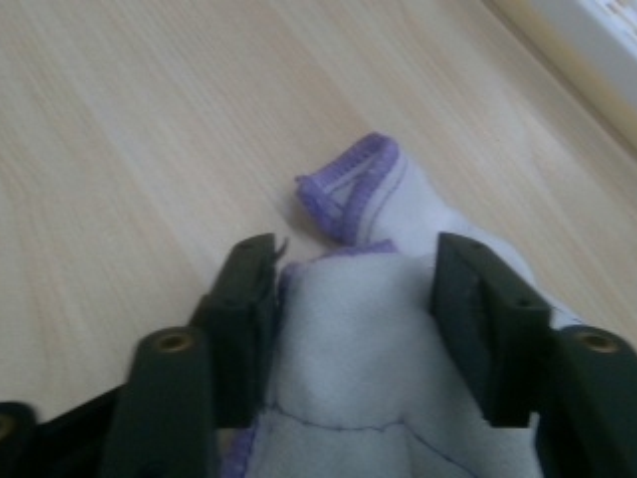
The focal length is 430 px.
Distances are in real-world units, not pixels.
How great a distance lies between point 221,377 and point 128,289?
2.32 inches

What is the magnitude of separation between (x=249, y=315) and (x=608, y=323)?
5.62 inches

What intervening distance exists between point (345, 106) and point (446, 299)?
9.3cm

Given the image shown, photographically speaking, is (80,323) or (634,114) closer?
(80,323)

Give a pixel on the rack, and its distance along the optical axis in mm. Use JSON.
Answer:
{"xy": [630, 68], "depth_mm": 179}

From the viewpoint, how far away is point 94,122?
0.132m

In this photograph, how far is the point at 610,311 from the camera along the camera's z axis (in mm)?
157

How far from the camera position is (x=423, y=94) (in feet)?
0.564

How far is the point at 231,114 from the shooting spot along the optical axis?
14.6cm

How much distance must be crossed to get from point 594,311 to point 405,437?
4.20 inches

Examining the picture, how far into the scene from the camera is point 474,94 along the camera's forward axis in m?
0.179

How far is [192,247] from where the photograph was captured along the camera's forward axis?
12.6cm

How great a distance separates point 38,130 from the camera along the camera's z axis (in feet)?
0.417

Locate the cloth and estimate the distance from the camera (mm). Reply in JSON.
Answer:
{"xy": [353, 329], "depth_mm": 93}

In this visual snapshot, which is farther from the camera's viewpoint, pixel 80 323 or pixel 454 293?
pixel 80 323

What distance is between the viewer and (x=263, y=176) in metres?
0.141

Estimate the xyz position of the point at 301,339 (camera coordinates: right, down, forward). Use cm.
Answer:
(-0.4, 2.1, 9.0)

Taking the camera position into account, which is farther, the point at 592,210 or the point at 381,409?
the point at 592,210

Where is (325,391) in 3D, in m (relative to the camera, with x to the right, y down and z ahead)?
(0.001, 0.031, 0.087)
